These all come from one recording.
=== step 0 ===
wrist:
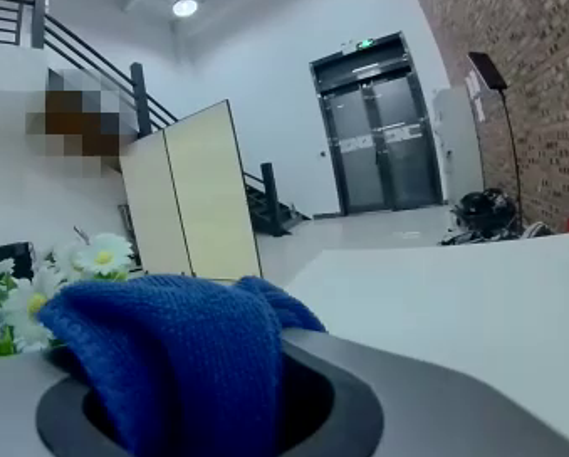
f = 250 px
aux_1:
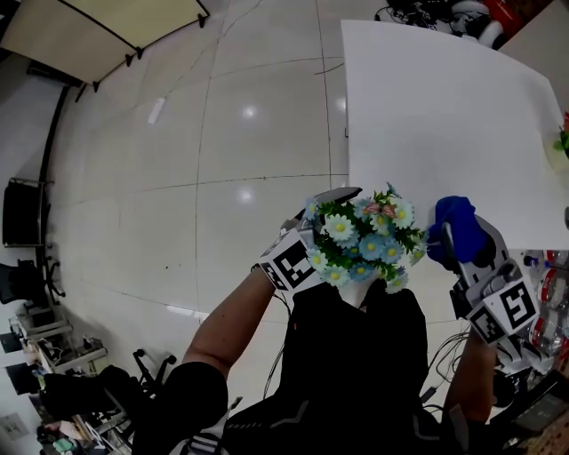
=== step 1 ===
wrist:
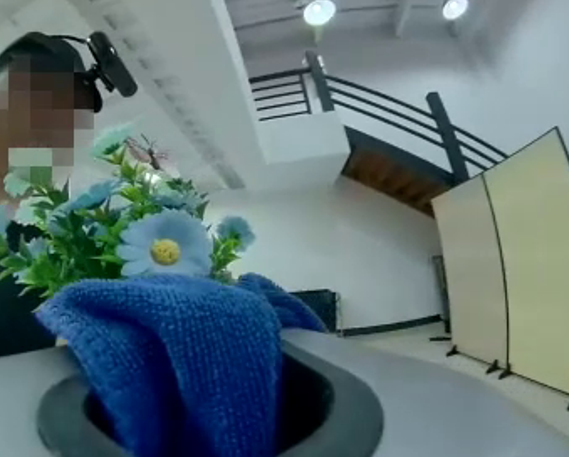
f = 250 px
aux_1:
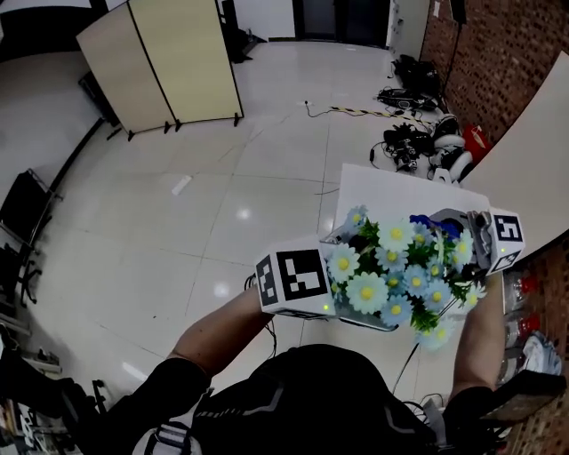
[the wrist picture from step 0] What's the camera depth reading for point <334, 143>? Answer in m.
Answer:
4.99 meters.
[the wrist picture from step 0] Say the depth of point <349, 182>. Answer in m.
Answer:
5.12 meters.
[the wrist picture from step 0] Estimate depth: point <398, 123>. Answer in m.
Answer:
4.49 meters.
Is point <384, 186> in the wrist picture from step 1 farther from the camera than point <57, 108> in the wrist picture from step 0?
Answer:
Yes.
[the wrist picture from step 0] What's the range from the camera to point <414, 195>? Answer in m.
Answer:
4.73 meters.
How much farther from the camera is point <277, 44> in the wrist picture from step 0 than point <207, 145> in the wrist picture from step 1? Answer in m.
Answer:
1.58 meters.
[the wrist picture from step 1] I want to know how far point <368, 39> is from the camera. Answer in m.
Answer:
4.75 meters.
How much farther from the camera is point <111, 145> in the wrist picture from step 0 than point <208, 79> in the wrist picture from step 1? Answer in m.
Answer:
1.73 meters.
